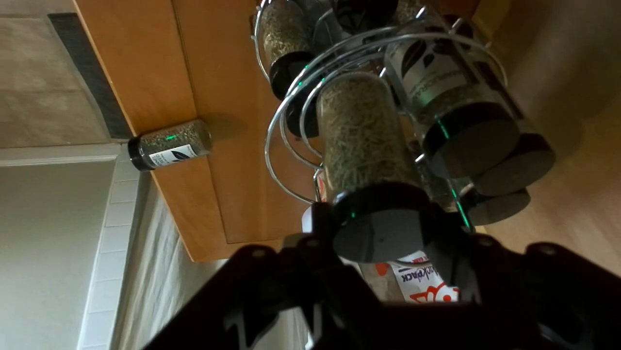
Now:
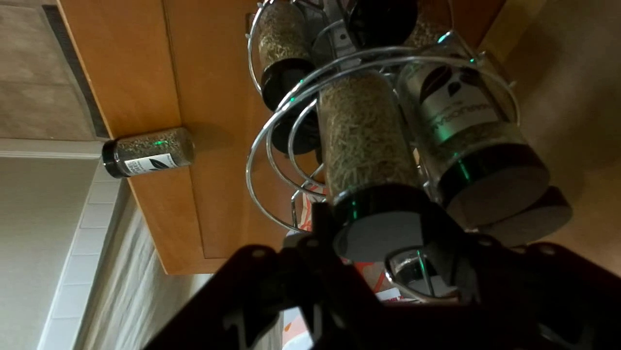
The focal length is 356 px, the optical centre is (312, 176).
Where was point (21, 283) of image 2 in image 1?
[56, 282]
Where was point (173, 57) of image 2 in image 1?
[186, 53]
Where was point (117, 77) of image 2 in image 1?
[136, 77]
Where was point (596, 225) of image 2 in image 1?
[590, 176]
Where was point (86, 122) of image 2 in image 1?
[99, 125]
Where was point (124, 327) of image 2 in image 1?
[157, 316]
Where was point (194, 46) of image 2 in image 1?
[204, 41]
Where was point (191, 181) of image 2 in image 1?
[210, 170]
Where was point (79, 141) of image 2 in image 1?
[95, 144]
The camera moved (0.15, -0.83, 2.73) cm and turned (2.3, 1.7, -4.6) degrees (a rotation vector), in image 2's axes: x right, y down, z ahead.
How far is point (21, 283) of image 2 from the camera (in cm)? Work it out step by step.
Same point in image 1: (56, 282)
Lens distortion: small
Corrected for the turn = (56, 282) rotated by (-2.3, -1.7, 4.6) degrees = (28, 278)
Parallax in x = 28 - 21 = 7 px, too small to triangulate
Depth by eye ≈ 123.4 cm
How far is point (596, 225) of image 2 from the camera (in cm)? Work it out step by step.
Same point in image 1: (590, 176)
Lens distortion: small
Corrected for the turn = (590, 176) rotated by (-2.3, -1.7, 4.6) degrees = (572, 212)
Parallax in x = 572 - 596 = -24 px
Pixels from centre = 572 - 312 = 260 px
Depth = (focal length · move right - pixels from centre · move ahead) / parallax = (356 · 0.15 - 260 · 2.73) / (-24) = (53.4 - 709.8) / (-24) = -656.4 / (-24) = 27.3 cm
